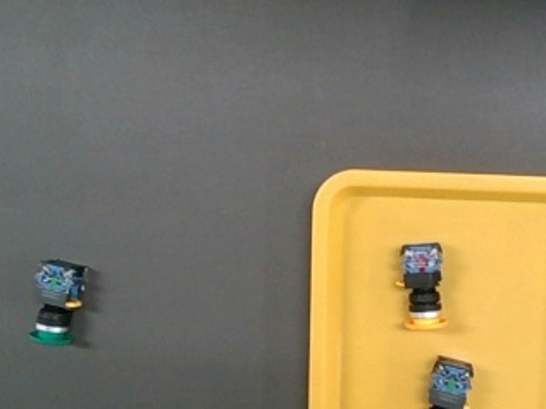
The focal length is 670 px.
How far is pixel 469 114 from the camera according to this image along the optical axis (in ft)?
1.93

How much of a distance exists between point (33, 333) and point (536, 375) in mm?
479

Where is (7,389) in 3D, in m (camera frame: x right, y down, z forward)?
(-0.268, 0.189, 0.709)

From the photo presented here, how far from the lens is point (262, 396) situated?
643 millimetres

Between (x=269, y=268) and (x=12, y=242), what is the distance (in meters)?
0.26

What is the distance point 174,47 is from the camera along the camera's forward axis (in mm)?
654

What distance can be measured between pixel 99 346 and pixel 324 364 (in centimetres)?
23.3

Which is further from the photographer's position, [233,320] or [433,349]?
[233,320]

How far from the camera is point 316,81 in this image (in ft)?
2.04

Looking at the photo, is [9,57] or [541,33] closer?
[541,33]

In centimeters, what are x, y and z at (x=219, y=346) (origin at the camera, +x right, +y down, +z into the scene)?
(-5.1, 13.7, 65.2)

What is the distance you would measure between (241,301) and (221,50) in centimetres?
23.5

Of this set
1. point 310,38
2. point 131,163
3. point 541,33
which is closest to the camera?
point 541,33

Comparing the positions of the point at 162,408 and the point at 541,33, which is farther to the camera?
the point at 162,408

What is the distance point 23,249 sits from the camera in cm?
70.0

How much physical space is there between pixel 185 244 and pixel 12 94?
22.4 centimetres

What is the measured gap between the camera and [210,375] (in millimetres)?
656

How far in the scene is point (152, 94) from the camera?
0.66 meters

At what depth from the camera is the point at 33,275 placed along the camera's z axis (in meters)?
0.70

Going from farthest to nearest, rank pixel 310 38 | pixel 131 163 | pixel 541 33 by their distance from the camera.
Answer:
pixel 131 163, pixel 310 38, pixel 541 33

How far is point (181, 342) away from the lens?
0.66 meters

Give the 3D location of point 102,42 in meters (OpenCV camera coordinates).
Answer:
(-0.158, -0.152, 0.672)

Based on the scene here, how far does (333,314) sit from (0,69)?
401 millimetres
